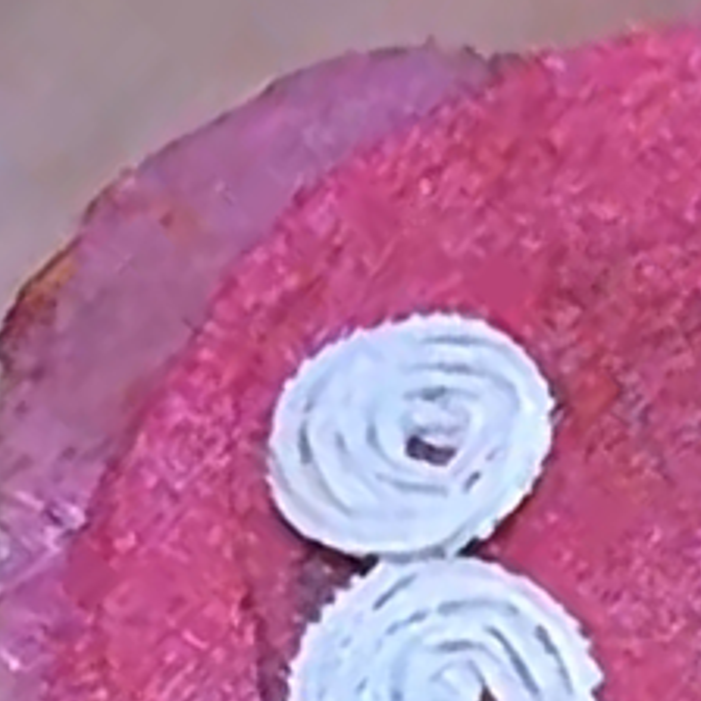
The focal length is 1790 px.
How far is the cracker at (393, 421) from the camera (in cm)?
51.0
